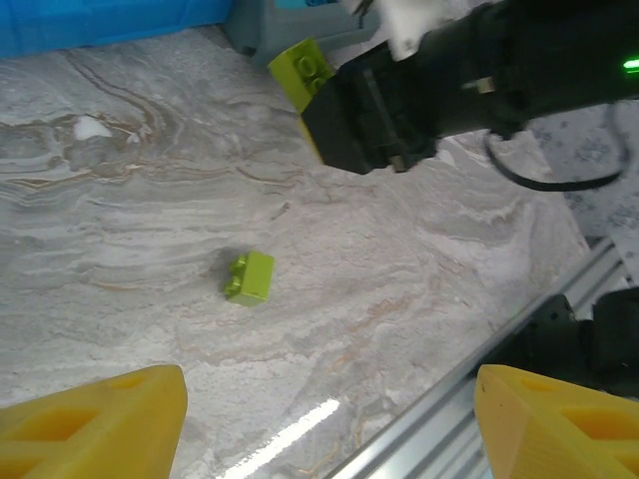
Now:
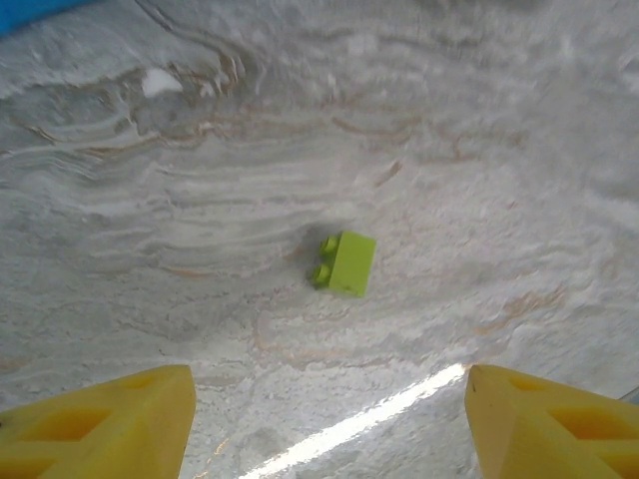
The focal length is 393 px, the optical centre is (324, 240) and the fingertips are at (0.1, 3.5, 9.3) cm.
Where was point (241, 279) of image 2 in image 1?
[164, 293]
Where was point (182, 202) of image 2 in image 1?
[111, 228]
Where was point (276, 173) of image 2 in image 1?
[192, 207]
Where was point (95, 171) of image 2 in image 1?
[28, 199]
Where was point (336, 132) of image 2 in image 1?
[240, 178]
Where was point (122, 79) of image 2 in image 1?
[55, 123]
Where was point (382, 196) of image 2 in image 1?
[276, 227]
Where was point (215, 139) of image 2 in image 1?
[140, 178]
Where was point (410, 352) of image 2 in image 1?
[302, 347]
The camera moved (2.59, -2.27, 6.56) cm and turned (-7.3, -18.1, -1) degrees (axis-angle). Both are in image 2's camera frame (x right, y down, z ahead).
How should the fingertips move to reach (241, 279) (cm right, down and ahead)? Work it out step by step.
Match in image 1: (164, 293)
Lens distortion: small
With the camera's turn undone = (164, 293) rotated by (7.3, 18.1, 1) degrees = (297, 239)
Shift in x = 297 - 241 = 56 px
Pixels from centre = 297 - 324 = -27 px
Depth = (focal length · move right - pixels from centre · move ahead) / shift = (393 · 2.59 - (-27) · 6.56) / 56 = (1017.87 - (-177.12)) / 56 = 1194.99 / 56 = 21.3 cm
Right of the camera = (x - centre x) · depth / focal length = (241 - 324) · 21.3 / 393 = -4.5 cm
Down from the camera = (y - centre y) · depth / focal length = (279 - 240) · 21.3 / 393 = 2.1 cm
Offset = (right, down, depth) - fingertips = (-4.5, 2.1, 21.3) - (0.1, 3.5, 9.3) = (-4.6, -1.4, 12.0) cm
Between the fingers? no
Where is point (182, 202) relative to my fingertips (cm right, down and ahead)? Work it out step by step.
Match in image 1: (111, 228)
Lens distortion: small
With the camera's turn undone = (111, 228) rotated by (7.3, 18.1, 1) degrees = (251, 179)
Shift in x = 251 - 182 = 69 px
Pixels from centre = 251 - 324 = -73 px
Depth = (focal length · move right - pixels from centre · move ahead) / shift = (393 · 2.59 - (-73) · 6.56) / 69 = (1017.87 - (-478.88)) / 69 = 1496.75 / 69 = 21.7 cm
Right of the camera = (x - centre x) · depth / focal length = (182 - 324) · 21.7 / 393 = -7.8 cm
Down from the camera = (y - centre y) · depth / focal length = (202 - 240) · 21.7 / 393 = -2.1 cm
Offset = (right, down, depth) - fingertips = (-7.8, -2.1, 21.7) - (0.1, 3.5, 9.3) = (-7.9, -5.6, 12.4) cm
Between the fingers? no
